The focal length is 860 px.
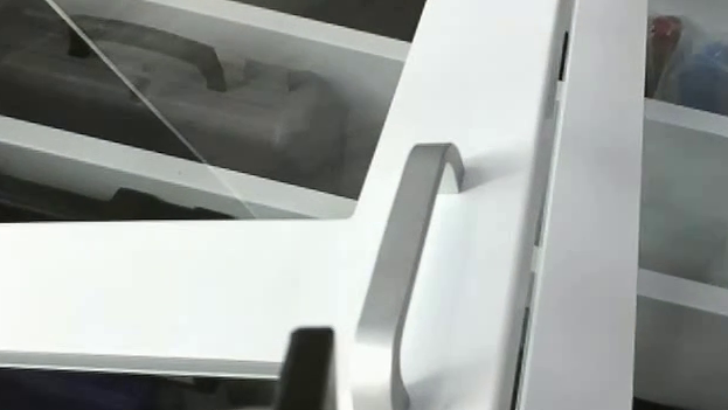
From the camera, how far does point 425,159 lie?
11.28 inches

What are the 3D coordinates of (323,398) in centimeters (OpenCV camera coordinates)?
(-0.6, 2.9, 12.7)

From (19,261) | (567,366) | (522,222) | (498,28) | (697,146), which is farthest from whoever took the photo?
(697,146)

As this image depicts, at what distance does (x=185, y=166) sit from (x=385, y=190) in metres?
0.373

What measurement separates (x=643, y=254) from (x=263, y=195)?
401 mm

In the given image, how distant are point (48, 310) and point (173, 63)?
49.0cm

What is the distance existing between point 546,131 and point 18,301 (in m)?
0.207

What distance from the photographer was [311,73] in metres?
0.793

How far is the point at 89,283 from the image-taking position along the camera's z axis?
0.317 metres

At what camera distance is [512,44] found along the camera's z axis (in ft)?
1.194

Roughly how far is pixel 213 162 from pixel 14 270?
1.304 feet

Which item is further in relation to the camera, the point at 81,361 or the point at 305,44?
the point at 305,44

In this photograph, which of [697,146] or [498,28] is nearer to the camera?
[498,28]

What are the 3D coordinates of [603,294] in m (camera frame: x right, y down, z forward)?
(0.153, 0.057, 0.538)

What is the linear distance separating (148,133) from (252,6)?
15.8cm

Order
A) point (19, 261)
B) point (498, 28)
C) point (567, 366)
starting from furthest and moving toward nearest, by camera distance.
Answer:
1. point (567, 366)
2. point (498, 28)
3. point (19, 261)

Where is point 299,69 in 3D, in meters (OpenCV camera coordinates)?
(-0.057, -0.122, 0.793)

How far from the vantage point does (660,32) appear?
37.77 inches

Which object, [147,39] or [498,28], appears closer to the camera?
[498,28]

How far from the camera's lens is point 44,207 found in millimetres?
645

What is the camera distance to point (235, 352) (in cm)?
27.5

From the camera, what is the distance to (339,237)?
30.5 centimetres

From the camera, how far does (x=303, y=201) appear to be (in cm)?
64.4
